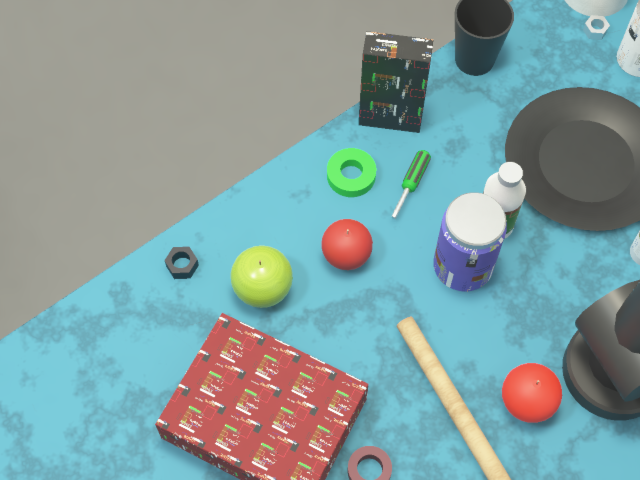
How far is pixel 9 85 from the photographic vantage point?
105.51 inches

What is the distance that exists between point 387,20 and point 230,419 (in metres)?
1.66

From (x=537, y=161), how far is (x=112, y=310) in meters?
0.63

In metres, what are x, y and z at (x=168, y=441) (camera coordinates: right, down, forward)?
(-0.190, 0.253, 1.370)

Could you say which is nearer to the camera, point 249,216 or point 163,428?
point 163,428

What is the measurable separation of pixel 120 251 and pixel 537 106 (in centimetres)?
120.1

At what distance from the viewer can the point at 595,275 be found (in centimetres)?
147.8

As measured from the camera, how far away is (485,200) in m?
1.37

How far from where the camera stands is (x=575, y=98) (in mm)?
1590

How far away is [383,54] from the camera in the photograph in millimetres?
1426

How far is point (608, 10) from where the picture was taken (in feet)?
5.44

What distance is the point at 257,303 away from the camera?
4.636 ft

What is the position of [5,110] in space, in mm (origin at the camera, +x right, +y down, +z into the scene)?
(-762, -314, 2648)

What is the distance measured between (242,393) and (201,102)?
56.41 inches

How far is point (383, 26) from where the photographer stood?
276.1 centimetres

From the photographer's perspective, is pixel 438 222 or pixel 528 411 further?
pixel 438 222

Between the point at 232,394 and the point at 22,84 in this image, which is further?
the point at 22,84
